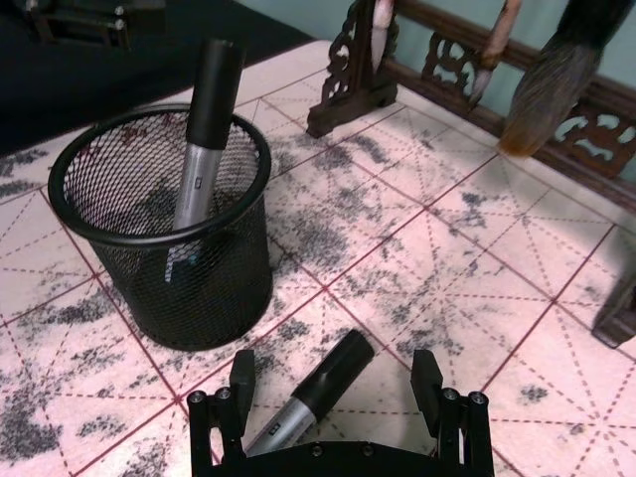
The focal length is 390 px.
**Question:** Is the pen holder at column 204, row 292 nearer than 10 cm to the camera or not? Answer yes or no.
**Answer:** No

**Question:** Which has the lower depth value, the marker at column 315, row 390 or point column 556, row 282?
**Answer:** The marker at column 315, row 390

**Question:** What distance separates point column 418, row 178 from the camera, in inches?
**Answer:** 12 in

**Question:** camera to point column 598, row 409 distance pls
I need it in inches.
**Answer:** 8 in

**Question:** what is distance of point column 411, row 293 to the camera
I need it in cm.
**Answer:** 24 cm

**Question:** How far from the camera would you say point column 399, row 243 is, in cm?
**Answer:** 26 cm

